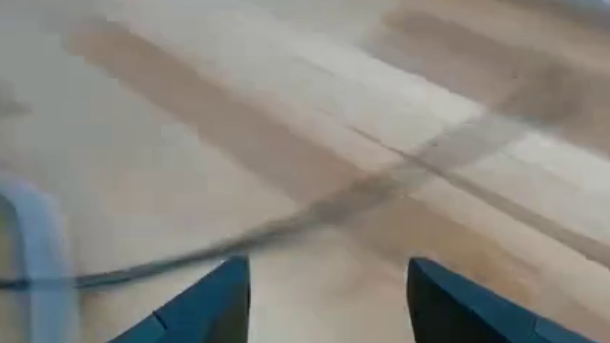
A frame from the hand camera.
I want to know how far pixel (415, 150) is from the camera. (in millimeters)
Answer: 192 mm
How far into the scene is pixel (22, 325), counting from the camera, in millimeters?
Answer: 169 mm
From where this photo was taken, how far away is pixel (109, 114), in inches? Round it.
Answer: 9 in
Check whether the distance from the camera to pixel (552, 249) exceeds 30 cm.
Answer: No
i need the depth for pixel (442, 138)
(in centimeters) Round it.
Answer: 19 cm
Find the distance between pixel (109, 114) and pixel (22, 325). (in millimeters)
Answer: 109 mm
